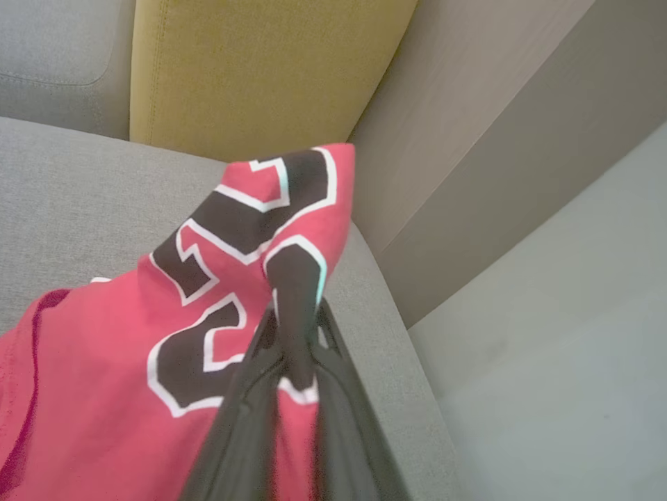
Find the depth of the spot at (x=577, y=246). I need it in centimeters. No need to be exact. 50 cm
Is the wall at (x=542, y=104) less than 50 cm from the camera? yep
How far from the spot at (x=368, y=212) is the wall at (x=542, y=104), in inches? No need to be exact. 9 in
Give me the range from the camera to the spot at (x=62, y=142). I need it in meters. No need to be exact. 0.30 m
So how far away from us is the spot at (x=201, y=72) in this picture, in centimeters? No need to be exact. 39 cm
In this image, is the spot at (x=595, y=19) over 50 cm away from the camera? nope
